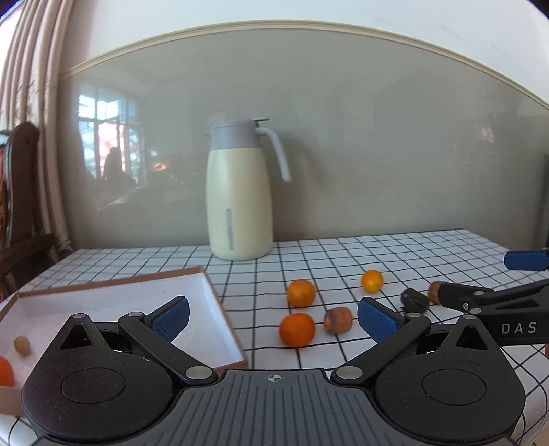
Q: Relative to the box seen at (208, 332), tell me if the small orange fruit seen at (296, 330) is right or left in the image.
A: Right
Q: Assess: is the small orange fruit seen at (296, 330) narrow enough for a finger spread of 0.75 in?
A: Nope
